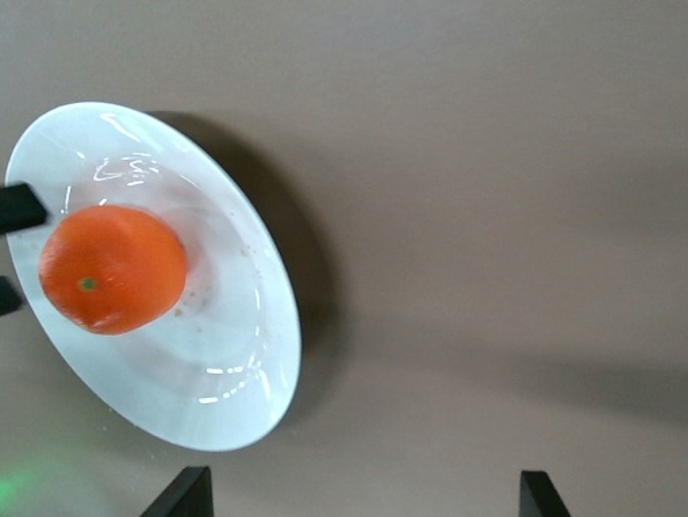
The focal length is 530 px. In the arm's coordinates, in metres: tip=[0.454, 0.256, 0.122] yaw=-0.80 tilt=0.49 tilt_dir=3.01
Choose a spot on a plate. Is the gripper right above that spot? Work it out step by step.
Plate: at (239, 370)
Going straight down, the gripper lands at: (472, 319)
Offset right in the image ≈ -0.143 m
Offset up in the image ≈ -0.053 m
Image right, in the arm's axes = (cos(yaw), sin(yaw)) = (cos(-0.80), sin(-0.80)) = (0.697, -0.717)
Image up, in the arm's axes = (-sin(yaw), cos(yaw)) = (0.717, 0.697)
Move = offset right × image right + offset up × image up = -0.143 × (0.697, -0.717) + (-0.053) × (0.717, 0.697) = (-0.138, 0.066) m
New position = tip + move = (0.454, 0.256) + (-0.138, 0.066) = (0.316, 0.322) m
Distance to move = √((-0.138)² + 0.066²) = 0.153 m
Lined up (within 0.02 m)? 0.153 ≥ 0.02, so no
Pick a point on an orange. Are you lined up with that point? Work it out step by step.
Orange: at (111, 268)
Going straight down, the gripper lands at: (472, 319)
Offset right in the image ≈ -0.185 m
Offset up in the image ≈ 0.023 m
Image right, in the arm's axes = (cos(yaw), sin(yaw)) = (cos(-0.80), sin(-0.80)) = (0.697, -0.717)
Image up, in the arm's axes = (-sin(yaw), cos(yaw)) = (0.717, 0.697)
Move = offset right × image right + offset up × image up = -0.185 × (0.697, -0.717) + 0.023 × (0.717, 0.697) = (-0.112, 0.149) m
New position = tip + move = (0.454, 0.256) + (-0.112, 0.149) = (0.342, 0.405) m
Distance to move = √((-0.112)² + 0.149²) = 0.186 m
Lined up (within 0.02 m)? 0.186 ≥ 0.02, so no
